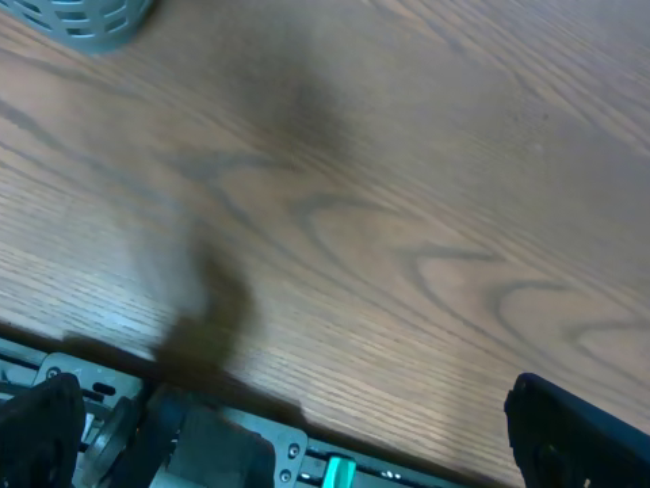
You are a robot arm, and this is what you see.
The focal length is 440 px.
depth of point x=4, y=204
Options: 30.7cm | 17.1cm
30.7cm

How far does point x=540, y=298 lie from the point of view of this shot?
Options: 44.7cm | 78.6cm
44.7cm

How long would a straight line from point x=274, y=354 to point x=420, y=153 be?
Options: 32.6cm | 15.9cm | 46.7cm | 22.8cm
22.8cm

